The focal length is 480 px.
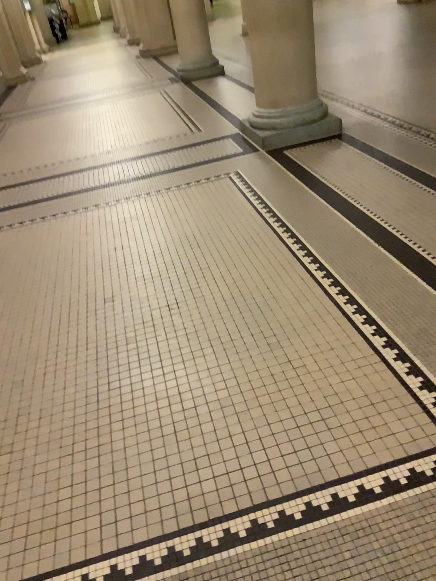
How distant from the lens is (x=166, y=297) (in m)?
2.44

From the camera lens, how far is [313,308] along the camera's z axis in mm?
2146

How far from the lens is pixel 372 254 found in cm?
246

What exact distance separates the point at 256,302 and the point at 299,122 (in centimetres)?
249

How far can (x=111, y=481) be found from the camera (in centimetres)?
155

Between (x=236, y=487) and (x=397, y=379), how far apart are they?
699 millimetres

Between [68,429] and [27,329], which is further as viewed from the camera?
[27,329]

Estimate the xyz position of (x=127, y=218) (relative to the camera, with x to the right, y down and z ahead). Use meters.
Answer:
(-0.64, -0.47, 3.43)

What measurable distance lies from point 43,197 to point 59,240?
1038mm

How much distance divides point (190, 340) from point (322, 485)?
89cm

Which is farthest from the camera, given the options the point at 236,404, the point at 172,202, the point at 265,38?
the point at 265,38

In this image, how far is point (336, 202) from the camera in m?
3.07

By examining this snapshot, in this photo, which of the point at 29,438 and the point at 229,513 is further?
the point at 29,438

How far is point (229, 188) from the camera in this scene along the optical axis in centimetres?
360

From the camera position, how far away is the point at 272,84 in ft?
13.4

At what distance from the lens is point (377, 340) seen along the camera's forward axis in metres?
1.89

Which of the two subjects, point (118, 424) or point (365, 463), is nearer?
point (365, 463)

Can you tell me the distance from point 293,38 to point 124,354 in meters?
3.07

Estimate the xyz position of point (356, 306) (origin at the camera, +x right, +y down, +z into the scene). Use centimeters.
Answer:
(61, 10, 210)

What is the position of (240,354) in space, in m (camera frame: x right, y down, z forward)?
(0.10, 0.29, 1.97)

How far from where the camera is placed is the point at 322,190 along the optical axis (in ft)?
10.7

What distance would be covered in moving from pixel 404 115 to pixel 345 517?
160 inches

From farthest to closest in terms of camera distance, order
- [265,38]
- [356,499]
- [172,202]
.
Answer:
[265,38], [172,202], [356,499]
